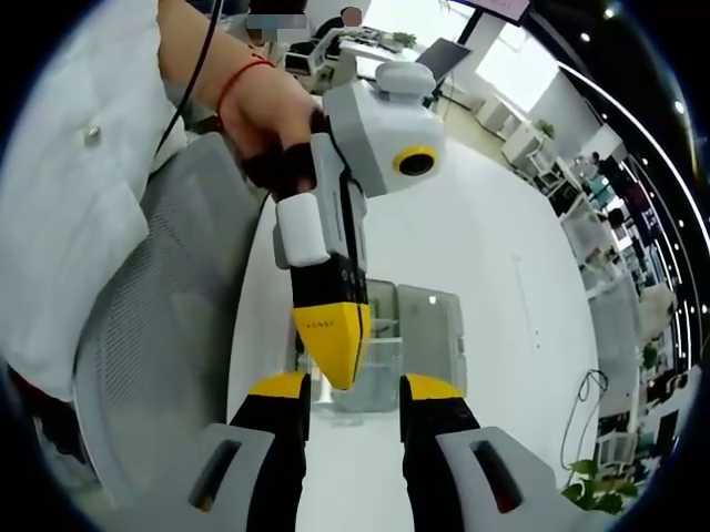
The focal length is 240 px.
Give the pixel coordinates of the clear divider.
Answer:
(381, 377)

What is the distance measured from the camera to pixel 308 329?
10.8cm

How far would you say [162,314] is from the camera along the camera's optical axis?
0.572 ft

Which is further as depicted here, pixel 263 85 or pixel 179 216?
pixel 179 216

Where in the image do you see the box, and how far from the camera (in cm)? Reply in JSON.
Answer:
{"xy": [432, 320], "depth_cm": 31.8}

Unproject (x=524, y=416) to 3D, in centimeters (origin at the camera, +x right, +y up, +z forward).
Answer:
(33.8, -29.1, 31.5)

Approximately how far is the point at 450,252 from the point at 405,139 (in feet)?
1.162

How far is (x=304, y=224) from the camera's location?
100 mm

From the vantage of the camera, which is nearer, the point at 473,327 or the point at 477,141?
the point at 473,327

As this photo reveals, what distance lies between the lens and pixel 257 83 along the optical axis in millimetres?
103

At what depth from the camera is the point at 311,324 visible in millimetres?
107

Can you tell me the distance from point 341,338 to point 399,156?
10.3cm

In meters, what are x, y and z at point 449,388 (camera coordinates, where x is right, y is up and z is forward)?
(0.039, -0.048, 0.083)

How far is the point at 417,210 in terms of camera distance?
17.67 inches

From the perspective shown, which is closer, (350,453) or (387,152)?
(387,152)

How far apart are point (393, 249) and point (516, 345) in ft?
1.063

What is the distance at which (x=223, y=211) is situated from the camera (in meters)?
0.262

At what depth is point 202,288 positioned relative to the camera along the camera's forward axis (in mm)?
236

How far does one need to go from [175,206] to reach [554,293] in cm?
85.8

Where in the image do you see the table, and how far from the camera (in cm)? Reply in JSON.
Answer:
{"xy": [500, 255], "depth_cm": 48.2}
